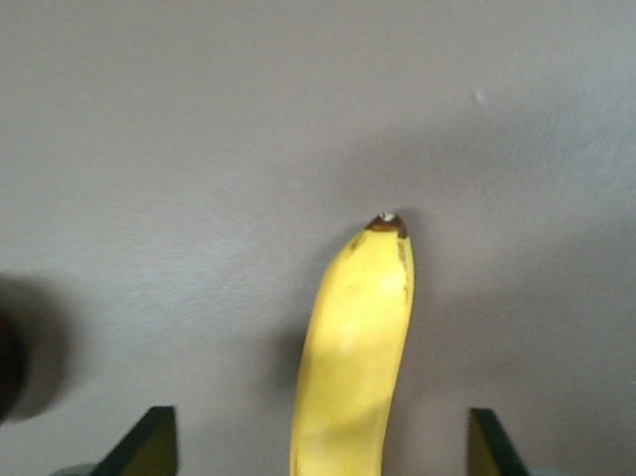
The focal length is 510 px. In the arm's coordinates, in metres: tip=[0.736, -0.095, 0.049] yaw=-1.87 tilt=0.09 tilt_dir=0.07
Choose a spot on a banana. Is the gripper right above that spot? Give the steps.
Banana: pixel (352, 372)
Going straight down, the gripper lands at: (324, 424)
Error right in the image ≈ 0.010 m
Error up in the image ≈ 0.018 m
Image right, in the arm's axes = (cos(yaw), sin(yaw)) = (cos(-1.87), sin(-1.87)) = (-0.295, -0.956)
Image up, in the arm's axes = (-sin(yaw), cos(yaw)) = (0.956, -0.295)
Move = error right × image right + error up × image up = 0.010 × (-0.295, -0.956) + 0.018 × (0.956, -0.295) = (0.014, -0.015) m
New position = tip + move = (0.736, -0.095) + (0.014, -0.015) = (0.750, -0.110) m
Length of the move = √(0.014² + (-0.015)²) = 0.021 m
Lined up (within 0.02 m)? 0.021 ≥ 0.02, so no
